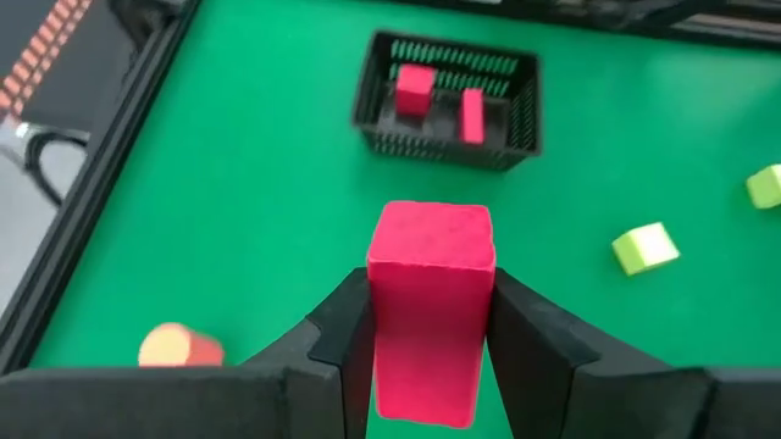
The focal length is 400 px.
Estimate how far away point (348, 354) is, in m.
0.066
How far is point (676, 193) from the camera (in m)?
0.358
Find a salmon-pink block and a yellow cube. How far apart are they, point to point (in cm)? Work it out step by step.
Salmon-pink block: at (472, 126), depth ≈ 33.9 cm
Yellow cube: at (643, 248), depth ≈ 30.6 cm
Gap across the image ≈ 16.3 cm
Depth gap = 33.9 - 30.6 = 3.3 cm
Total distance = √(gap across the image² + depth gap²) = √(16.3² + 3.3²) = 16.6 cm
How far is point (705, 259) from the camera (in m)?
0.334
